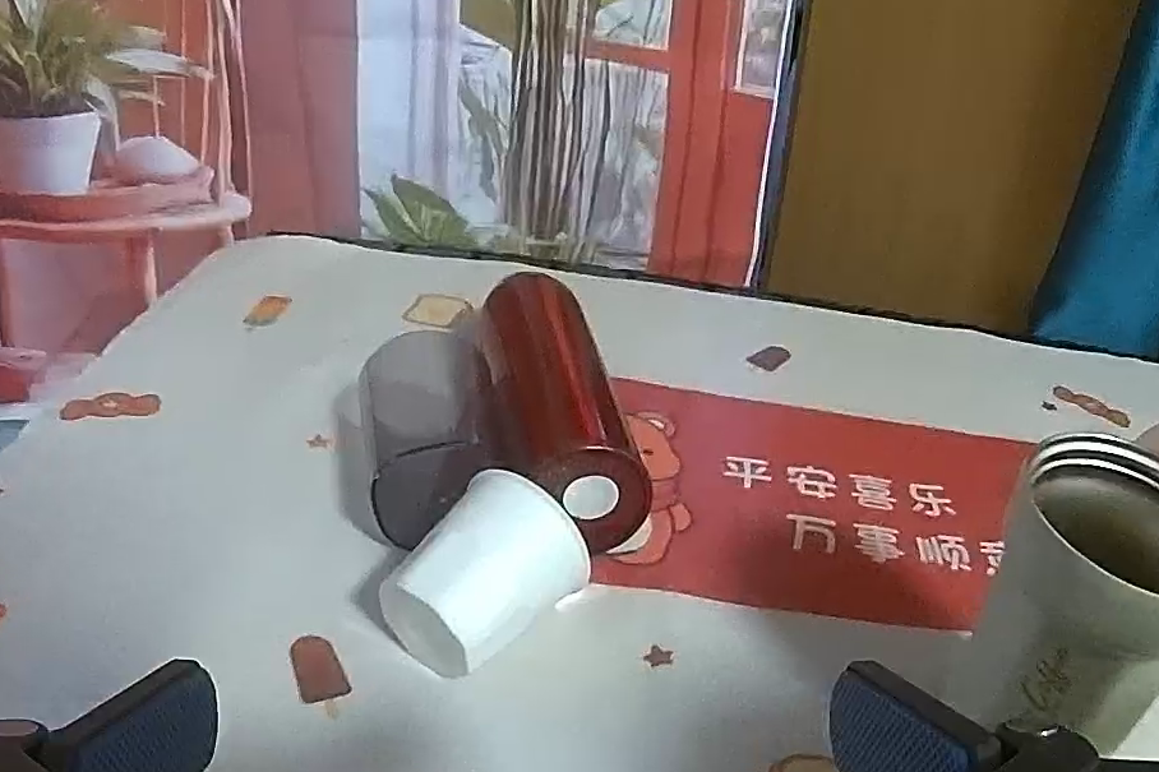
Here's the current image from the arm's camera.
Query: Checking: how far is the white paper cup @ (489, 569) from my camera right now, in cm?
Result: 36.7
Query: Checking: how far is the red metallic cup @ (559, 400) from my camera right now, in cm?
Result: 46.1
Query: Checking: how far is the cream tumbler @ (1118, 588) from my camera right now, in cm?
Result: 23.9
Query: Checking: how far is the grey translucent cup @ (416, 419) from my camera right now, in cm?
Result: 43.3
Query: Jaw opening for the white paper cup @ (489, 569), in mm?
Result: 54
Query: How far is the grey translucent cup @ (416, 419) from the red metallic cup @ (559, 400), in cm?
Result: 7.3
